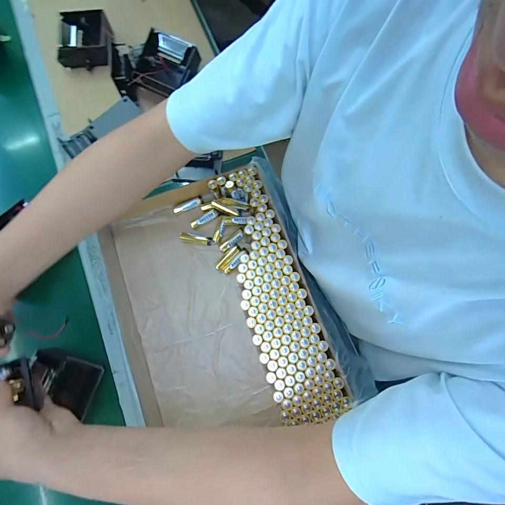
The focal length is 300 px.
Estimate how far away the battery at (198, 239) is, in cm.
46.8
